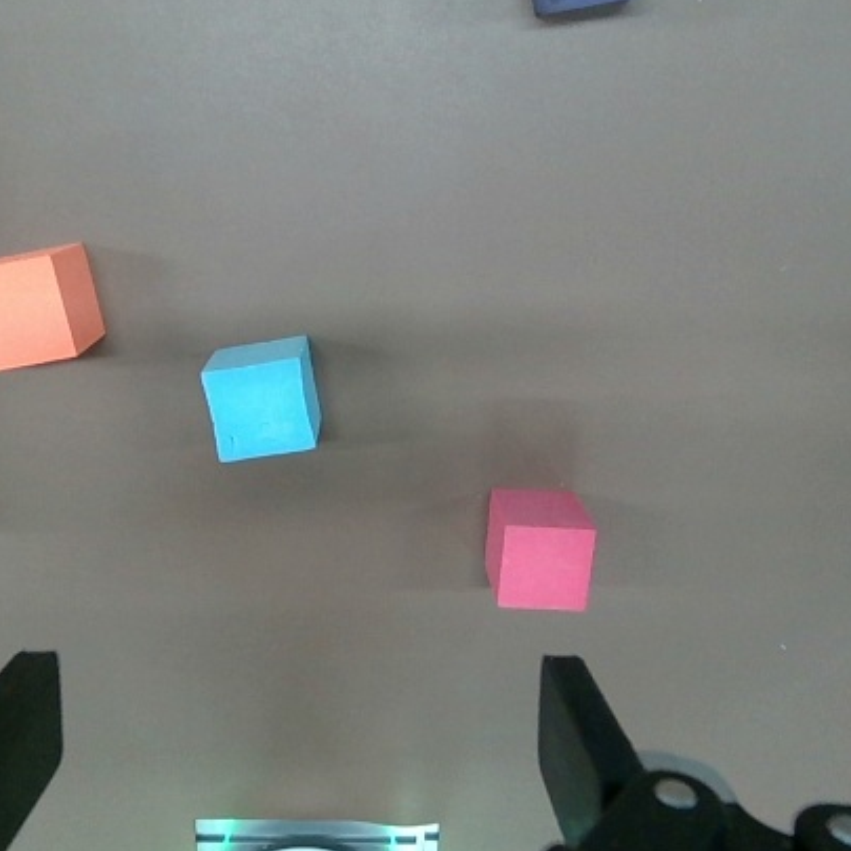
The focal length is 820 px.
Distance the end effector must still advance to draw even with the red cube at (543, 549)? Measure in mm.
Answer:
Around 347 millimetres forward.
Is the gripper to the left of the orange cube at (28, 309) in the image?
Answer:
No
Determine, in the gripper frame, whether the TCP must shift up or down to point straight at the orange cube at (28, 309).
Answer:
It's up in the gripper's frame.
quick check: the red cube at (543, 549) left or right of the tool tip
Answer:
Confirmed: right.
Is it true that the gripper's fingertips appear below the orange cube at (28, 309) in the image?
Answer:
Yes.
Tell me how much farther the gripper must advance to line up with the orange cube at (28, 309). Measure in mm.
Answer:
Roughly 318 millimetres.
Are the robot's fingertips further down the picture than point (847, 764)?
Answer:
No.
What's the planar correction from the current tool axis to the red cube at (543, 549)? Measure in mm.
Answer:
Shift 129 millimetres right and 85 millimetres down.
